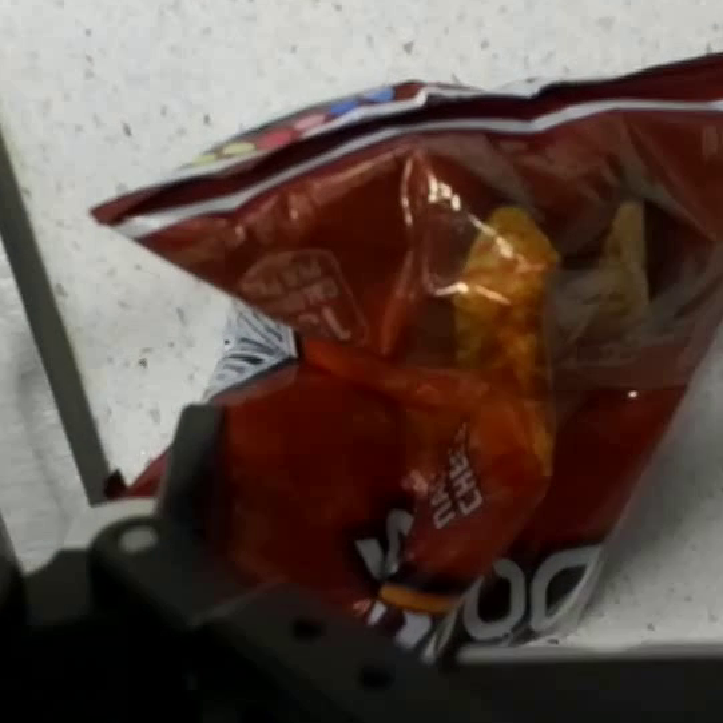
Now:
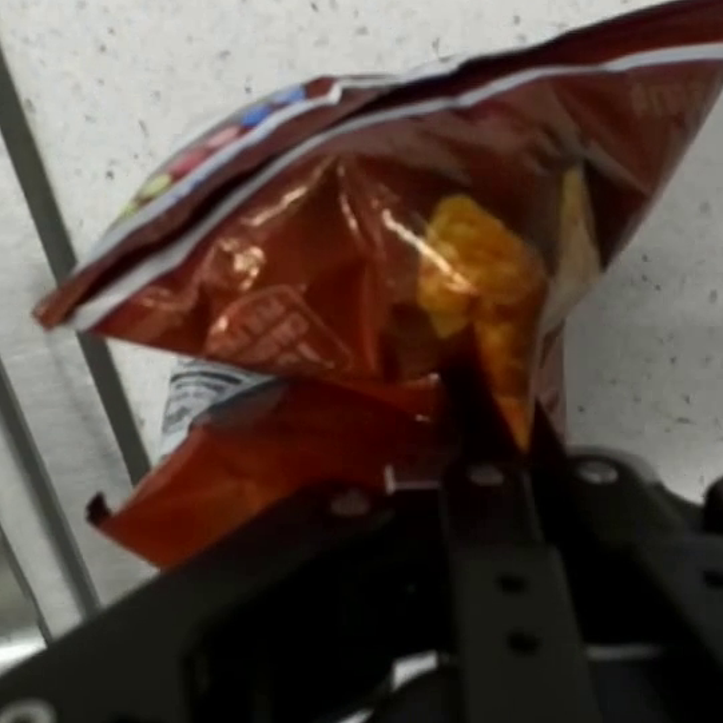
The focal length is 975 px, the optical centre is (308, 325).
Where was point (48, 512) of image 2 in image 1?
hidden
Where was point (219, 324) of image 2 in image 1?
moved
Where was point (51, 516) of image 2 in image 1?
hidden
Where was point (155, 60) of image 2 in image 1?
hidden
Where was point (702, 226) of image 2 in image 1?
out of view
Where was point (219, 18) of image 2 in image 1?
hidden
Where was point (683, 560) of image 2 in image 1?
on the gripper
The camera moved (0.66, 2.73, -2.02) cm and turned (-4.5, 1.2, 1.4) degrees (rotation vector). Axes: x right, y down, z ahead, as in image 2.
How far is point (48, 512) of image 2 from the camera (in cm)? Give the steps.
Same point in image 1: hidden, so can't triangulate
Estimated depth ≈ 28.2 cm
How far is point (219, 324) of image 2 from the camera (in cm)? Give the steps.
Same point in image 1: it moved, so can't triangulate
Estimated depth ≈ 14.1 cm
